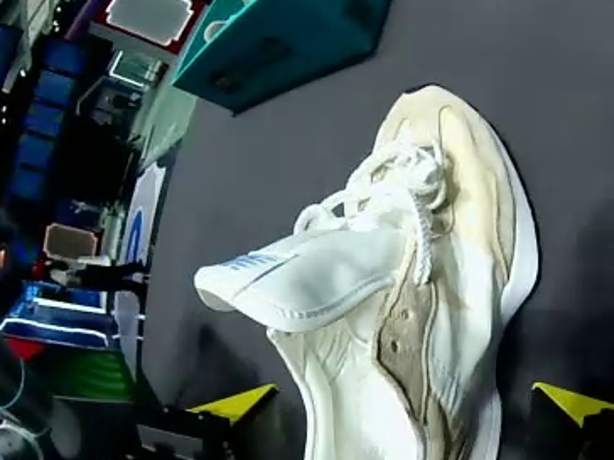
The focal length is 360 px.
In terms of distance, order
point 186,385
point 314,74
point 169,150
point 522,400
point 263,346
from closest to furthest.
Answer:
point 522,400 < point 263,346 < point 314,74 < point 186,385 < point 169,150

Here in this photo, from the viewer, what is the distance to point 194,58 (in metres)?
0.47

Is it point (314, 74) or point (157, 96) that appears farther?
point (157, 96)

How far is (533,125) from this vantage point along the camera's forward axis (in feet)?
0.67

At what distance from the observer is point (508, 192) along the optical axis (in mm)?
177

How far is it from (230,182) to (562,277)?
504 millimetres

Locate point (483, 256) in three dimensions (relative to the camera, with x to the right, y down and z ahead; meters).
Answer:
(0.088, 0.013, 0.164)

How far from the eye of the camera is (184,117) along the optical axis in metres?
4.23

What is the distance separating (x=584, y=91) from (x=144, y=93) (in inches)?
315.92

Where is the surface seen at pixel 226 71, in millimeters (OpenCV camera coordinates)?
(-131, -233, 490)

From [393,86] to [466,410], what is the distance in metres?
0.29

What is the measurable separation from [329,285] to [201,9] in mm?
8155

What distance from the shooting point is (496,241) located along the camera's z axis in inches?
6.56

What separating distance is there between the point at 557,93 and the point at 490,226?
12.5 centimetres

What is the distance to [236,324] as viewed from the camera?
0.46 m

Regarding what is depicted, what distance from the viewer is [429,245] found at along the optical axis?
0.15 m

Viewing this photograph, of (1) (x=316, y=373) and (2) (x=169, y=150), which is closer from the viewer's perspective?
(1) (x=316, y=373)

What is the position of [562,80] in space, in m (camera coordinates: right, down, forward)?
(0.171, -0.115, 0.190)

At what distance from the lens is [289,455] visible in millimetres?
329

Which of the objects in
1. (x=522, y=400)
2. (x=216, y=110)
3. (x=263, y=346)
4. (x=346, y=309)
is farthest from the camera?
(x=216, y=110)

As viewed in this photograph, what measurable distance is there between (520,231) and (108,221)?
751.4 centimetres

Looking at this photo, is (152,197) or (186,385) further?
(152,197)

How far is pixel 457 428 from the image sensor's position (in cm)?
13.7
